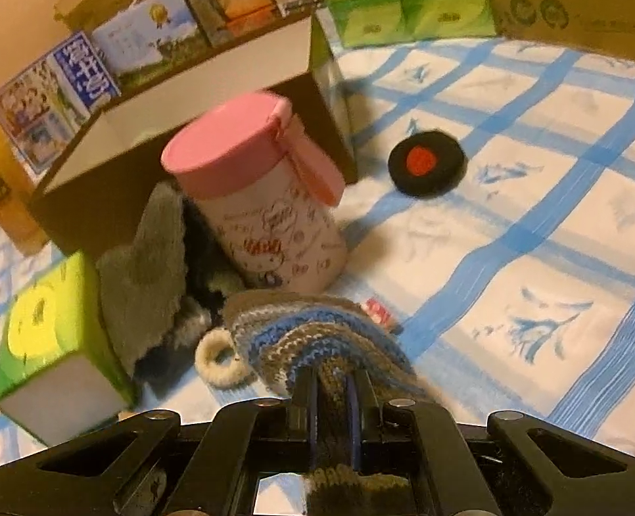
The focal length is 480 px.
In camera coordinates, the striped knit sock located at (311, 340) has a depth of 5.4 inches.
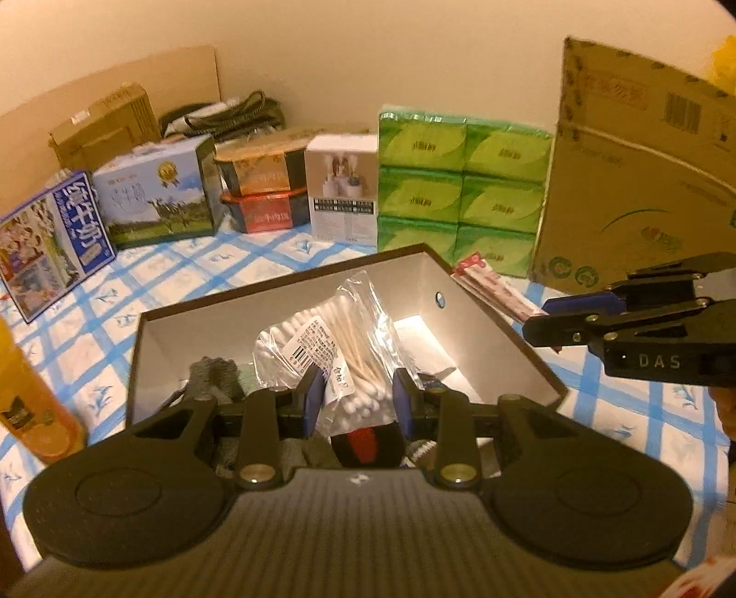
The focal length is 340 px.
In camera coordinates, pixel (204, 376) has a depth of 10.8 inches.
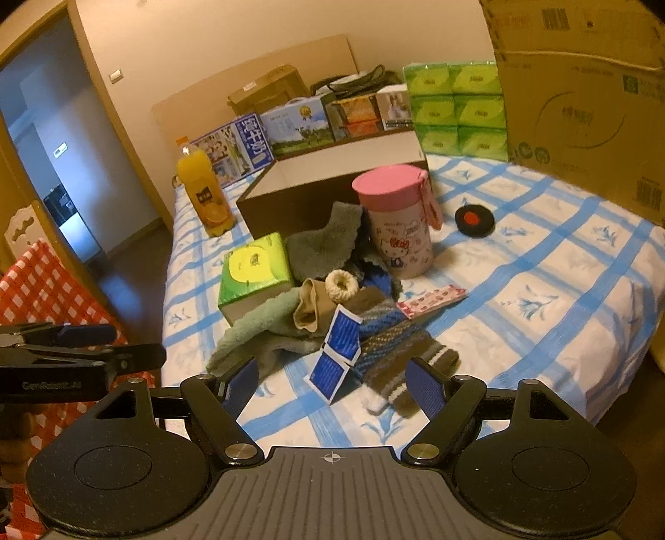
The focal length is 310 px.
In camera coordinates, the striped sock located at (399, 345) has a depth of 12.2 inches.
